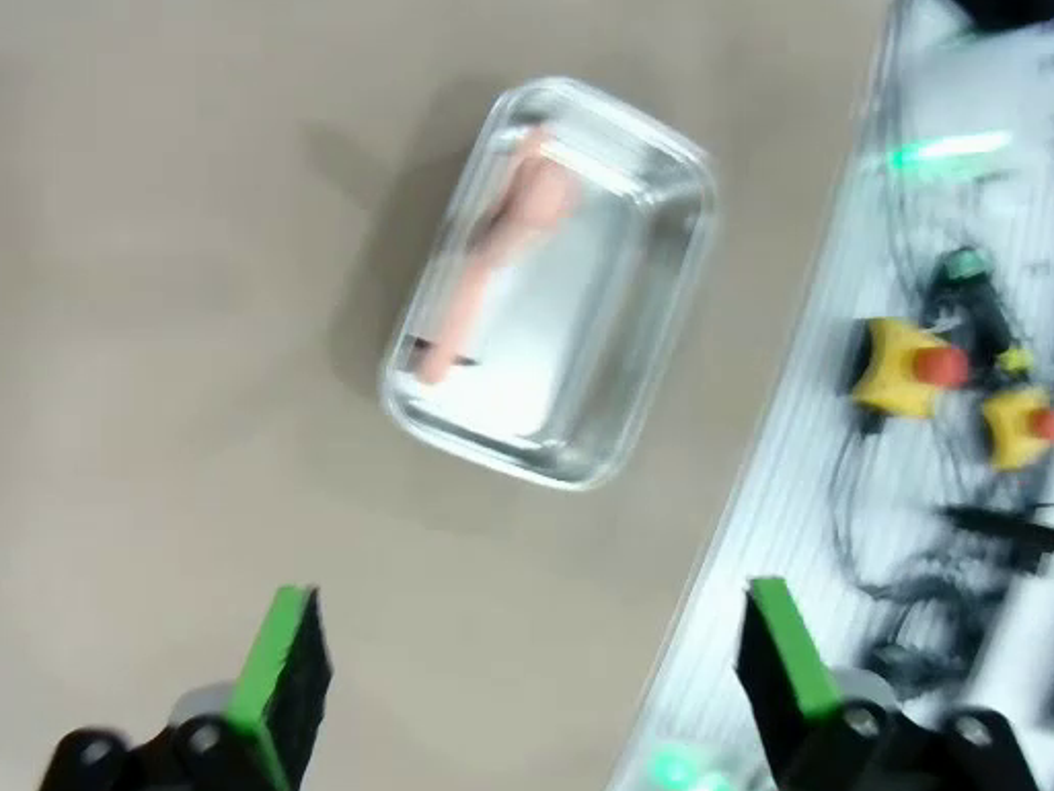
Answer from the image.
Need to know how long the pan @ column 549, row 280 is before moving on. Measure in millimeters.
193 mm
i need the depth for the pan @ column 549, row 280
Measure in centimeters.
41.3 cm
